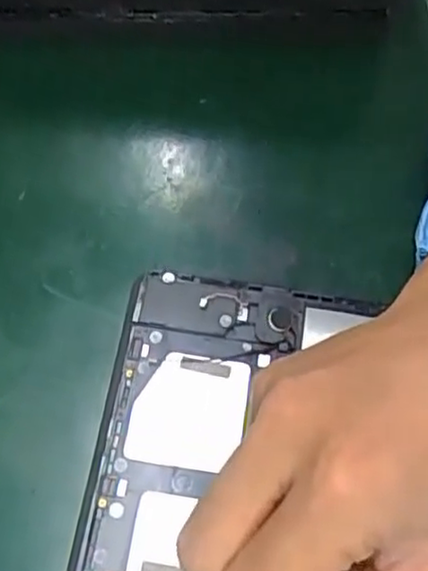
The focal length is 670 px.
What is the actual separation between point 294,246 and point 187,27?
141 mm

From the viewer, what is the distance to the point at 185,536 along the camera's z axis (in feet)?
0.653

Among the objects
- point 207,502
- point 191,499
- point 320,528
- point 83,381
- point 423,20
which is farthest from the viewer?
point 423,20

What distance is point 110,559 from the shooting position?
23.5 cm

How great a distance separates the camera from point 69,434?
0.280 metres

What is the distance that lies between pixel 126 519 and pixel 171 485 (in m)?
0.019

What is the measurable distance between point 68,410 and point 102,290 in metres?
0.055

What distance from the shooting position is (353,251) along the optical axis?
313 millimetres

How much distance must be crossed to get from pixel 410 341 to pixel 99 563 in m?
0.128

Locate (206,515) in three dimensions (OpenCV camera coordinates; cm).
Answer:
(-0.2, 6.5, 19.5)

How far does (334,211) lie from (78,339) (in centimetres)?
13.5

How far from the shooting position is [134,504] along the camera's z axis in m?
0.242

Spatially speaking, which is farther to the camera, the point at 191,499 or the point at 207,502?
the point at 191,499

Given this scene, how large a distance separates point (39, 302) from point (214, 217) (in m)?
0.090

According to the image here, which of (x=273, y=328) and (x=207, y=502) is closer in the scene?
(x=207, y=502)

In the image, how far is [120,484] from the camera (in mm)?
244

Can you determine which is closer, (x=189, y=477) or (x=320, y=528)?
(x=320, y=528)

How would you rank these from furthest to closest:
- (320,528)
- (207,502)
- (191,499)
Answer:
(191,499), (207,502), (320,528)

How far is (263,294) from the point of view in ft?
0.892

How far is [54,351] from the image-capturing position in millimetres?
294

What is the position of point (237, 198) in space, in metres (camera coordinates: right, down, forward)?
(0.012, -0.043, 0.324)

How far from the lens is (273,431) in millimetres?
183

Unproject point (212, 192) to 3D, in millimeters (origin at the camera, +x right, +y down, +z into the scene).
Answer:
(-1, -46, 324)
